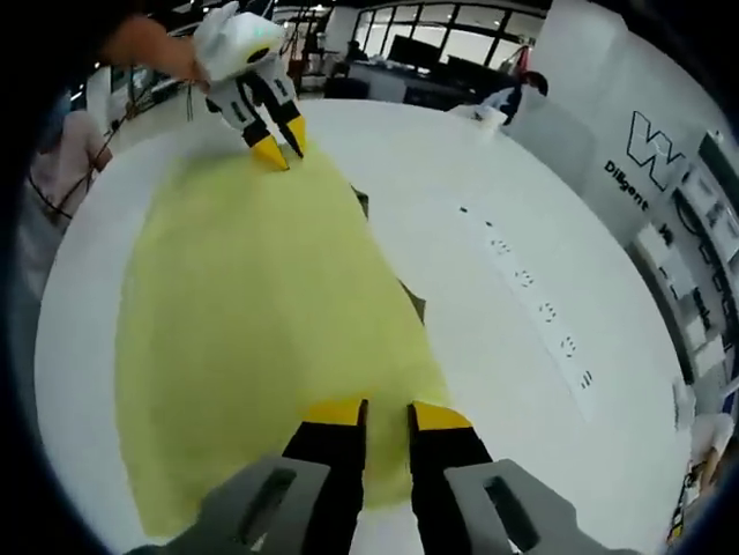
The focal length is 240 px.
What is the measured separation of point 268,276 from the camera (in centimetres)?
14.9

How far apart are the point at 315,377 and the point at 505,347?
0.136 meters

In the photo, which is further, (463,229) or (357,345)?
(463,229)

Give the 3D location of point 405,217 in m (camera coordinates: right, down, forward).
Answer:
(0.022, -0.067, 0.223)

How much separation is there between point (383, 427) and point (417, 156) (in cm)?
33.9

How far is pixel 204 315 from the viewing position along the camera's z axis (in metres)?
0.122

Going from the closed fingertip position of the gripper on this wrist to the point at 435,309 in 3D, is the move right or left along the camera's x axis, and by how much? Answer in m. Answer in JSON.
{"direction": "right", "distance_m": 0.027}

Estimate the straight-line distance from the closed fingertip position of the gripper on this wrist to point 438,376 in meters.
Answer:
0.024

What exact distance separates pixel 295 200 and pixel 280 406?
0.547ft

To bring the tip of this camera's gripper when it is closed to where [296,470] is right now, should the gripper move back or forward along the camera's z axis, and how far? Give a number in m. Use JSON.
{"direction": "back", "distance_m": 0.076}

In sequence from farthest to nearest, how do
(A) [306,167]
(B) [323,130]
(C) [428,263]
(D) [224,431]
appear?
1. (B) [323,130]
2. (A) [306,167]
3. (C) [428,263]
4. (D) [224,431]

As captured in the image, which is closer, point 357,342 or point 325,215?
point 357,342

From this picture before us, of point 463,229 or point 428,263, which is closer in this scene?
point 428,263

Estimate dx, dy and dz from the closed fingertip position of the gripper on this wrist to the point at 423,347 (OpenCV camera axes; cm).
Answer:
(1.4, -1.9, 1.8)

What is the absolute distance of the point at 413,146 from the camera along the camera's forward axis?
342mm

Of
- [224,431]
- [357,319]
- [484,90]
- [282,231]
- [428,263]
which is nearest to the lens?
[224,431]

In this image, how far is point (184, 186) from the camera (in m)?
0.179

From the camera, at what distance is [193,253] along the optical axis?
14.2 cm

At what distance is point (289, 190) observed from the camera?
0.204 m

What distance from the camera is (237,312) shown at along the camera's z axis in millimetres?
129

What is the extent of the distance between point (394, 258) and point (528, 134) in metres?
0.932

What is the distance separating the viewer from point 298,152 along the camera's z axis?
0.232 meters

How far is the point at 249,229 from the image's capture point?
0.550ft

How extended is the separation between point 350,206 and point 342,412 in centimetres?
17.0

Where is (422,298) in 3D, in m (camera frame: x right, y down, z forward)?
(0.028, 0.007, 0.174)

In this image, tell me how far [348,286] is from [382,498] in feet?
0.424

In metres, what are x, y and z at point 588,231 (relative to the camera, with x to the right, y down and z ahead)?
(0.440, -0.122, 0.376)
